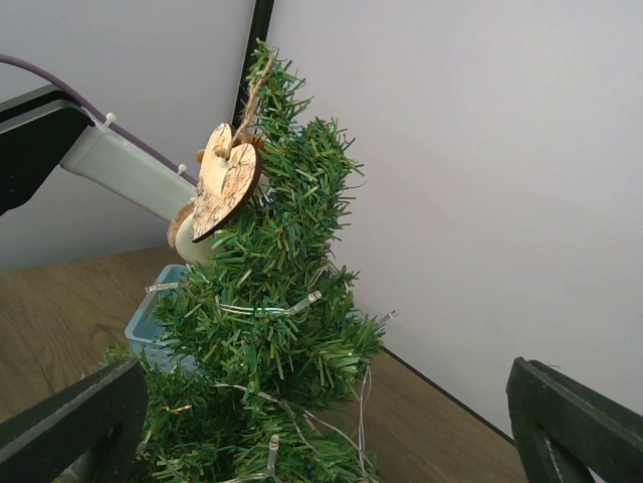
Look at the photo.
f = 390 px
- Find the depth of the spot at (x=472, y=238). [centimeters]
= 69.3
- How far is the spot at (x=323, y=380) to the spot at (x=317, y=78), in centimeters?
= 74.5
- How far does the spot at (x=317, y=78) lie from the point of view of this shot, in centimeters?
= 84.2
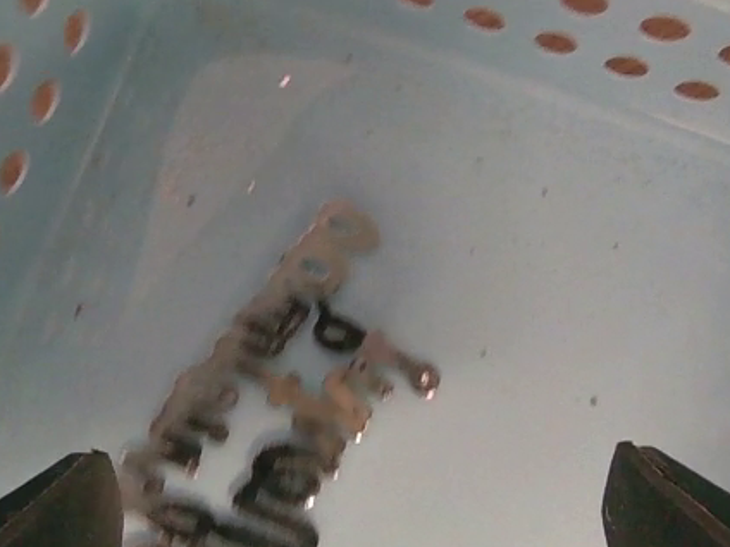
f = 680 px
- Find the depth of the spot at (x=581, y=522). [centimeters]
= 14.5
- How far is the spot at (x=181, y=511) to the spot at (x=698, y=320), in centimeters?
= 11.8
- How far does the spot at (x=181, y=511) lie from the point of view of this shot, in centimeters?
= 14.1
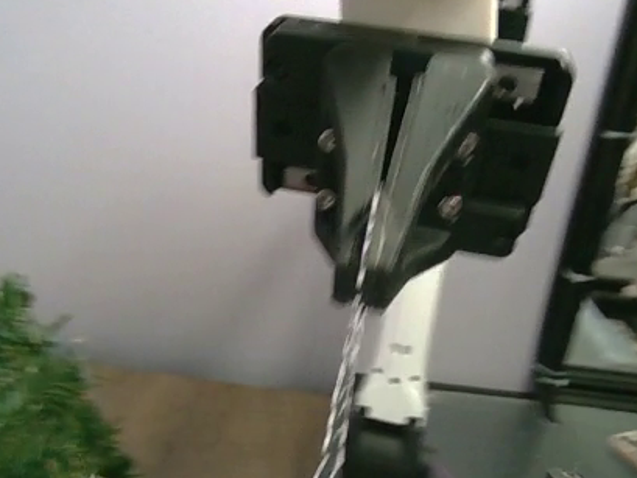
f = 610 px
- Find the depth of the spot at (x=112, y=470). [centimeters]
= 33.8
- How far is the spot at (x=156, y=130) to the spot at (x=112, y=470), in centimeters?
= 57.1
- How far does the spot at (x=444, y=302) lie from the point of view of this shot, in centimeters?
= 87.0
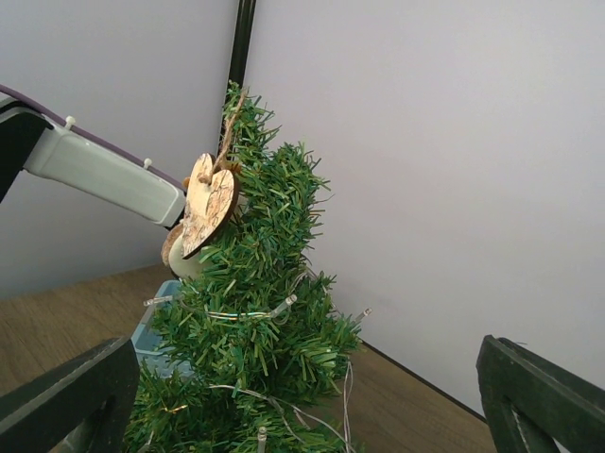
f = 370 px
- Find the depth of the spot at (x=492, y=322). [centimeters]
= 67.1
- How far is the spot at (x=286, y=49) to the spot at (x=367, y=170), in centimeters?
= 35.7
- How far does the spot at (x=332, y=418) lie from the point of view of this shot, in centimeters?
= 54.7
